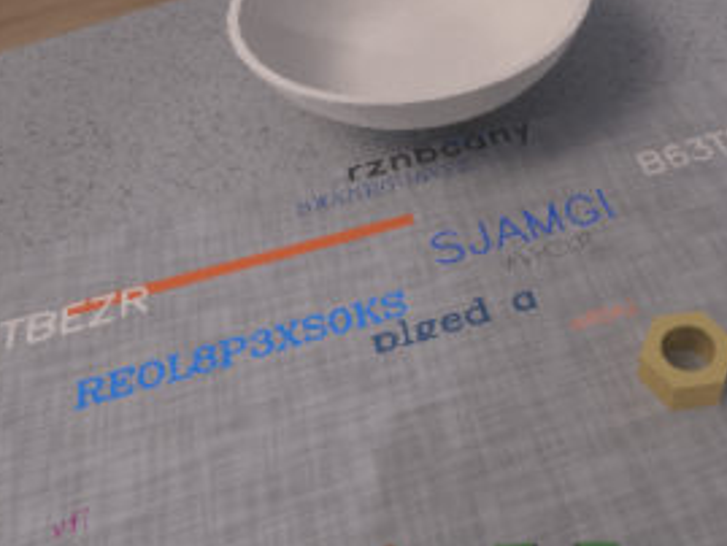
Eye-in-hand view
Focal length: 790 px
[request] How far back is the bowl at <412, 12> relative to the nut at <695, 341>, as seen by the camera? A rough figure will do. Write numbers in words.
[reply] eleven centimetres
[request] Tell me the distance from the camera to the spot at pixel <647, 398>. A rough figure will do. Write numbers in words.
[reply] seventeen centimetres
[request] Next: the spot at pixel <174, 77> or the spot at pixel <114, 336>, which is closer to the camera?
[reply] the spot at pixel <114, 336>
